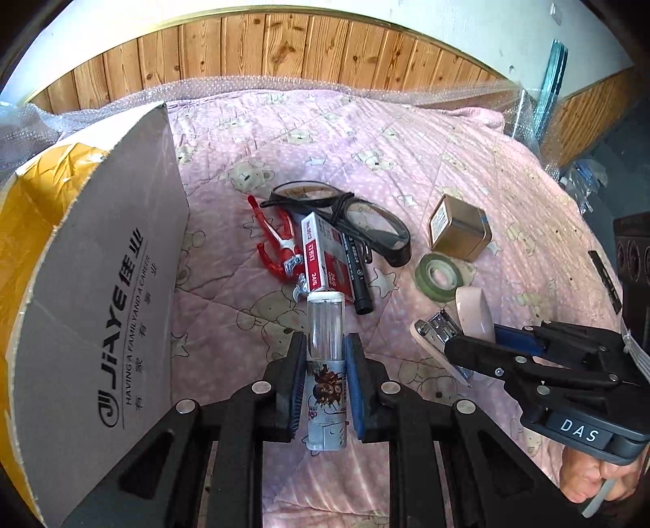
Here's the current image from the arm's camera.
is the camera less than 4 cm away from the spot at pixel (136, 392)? no
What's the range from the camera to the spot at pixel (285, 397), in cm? about 7.4 cm
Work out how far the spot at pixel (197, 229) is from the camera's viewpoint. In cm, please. about 21.4 cm
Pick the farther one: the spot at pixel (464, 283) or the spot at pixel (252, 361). the spot at pixel (464, 283)
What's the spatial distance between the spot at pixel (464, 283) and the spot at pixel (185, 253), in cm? about 26.6 cm
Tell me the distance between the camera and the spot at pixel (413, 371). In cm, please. about 16.8 cm
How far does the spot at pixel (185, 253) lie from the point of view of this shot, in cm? about 19.8 cm
